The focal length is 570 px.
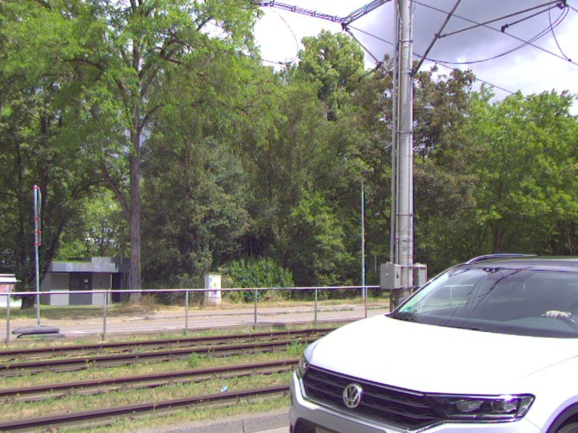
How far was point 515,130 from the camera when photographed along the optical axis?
34.3m

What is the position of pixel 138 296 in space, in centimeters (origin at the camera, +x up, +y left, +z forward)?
(-291, 569, 2098)

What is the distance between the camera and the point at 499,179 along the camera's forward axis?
125ft

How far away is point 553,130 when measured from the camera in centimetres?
3606

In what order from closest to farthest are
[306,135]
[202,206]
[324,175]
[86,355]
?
[86,355] → [202,206] → [306,135] → [324,175]

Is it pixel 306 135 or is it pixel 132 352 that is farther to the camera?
pixel 306 135

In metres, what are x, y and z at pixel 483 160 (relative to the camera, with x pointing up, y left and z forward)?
(3.03, -11.06, 36.09)

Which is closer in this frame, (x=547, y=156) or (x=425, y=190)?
(x=425, y=190)

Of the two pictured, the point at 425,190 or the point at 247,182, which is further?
the point at 247,182

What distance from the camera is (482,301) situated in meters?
5.50

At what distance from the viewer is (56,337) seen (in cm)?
1070

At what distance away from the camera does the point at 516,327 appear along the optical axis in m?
3.98

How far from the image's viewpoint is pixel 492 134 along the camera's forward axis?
126 feet

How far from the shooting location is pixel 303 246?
29731 mm

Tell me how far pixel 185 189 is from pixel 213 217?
192cm

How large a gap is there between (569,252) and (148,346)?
4729cm

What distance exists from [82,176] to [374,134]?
1542 cm

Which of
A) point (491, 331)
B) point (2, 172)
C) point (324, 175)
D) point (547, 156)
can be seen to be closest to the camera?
point (491, 331)

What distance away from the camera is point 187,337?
1156 cm

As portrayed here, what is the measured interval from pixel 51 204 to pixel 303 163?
1408cm

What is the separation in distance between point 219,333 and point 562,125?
29743 mm

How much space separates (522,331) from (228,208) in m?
24.4

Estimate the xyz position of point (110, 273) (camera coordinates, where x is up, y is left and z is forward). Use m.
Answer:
(-4.95, 16.23, 50.06)
